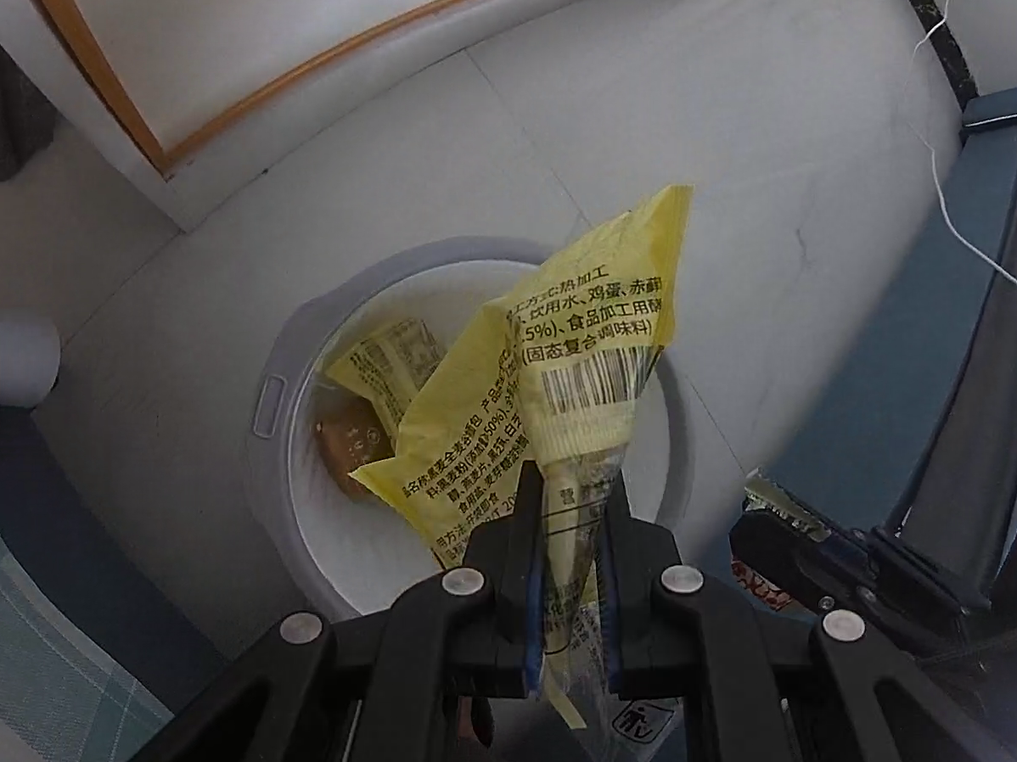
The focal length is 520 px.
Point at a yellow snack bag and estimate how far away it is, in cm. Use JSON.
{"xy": [568, 359], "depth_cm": 10.4}
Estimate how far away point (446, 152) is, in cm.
40.9
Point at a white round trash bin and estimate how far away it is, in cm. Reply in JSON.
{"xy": [276, 402], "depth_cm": 17.0}
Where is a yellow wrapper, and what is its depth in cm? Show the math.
Pixel: (390, 368)
Edges: (367, 400), (433, 336)
Size in the image = √((433 - 367)² + (400 - 336)²) = 92 px
Physical size ≈ 6.4 cm
Distance from the camera = focal length · physical size / size in the image = 520 · 6.4 / 92 = 36.2 cm
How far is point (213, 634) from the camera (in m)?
0.325
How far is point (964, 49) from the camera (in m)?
0.871
